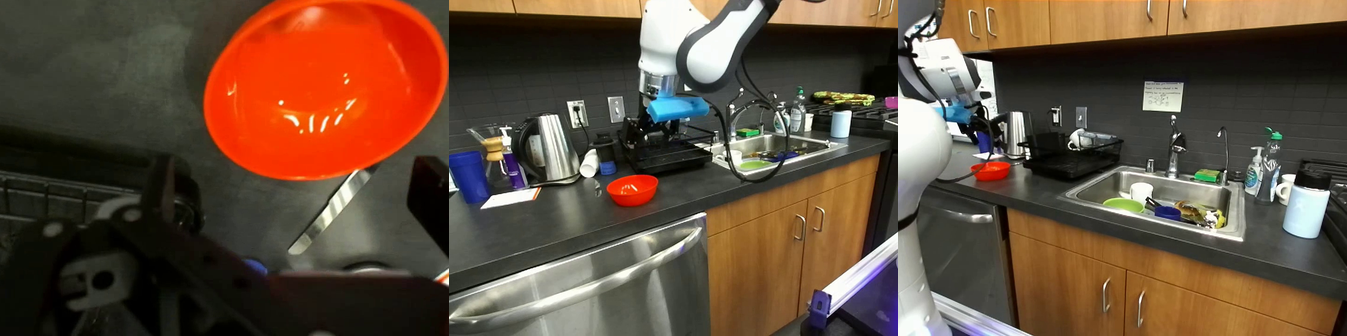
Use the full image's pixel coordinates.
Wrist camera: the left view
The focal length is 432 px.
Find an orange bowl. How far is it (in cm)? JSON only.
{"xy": [326, 85], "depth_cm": 29.1}
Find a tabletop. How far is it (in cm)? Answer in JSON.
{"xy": [72, 36], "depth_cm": 27.1}
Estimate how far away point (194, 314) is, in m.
0.096
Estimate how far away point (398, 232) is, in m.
0.425
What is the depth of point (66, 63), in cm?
28.5
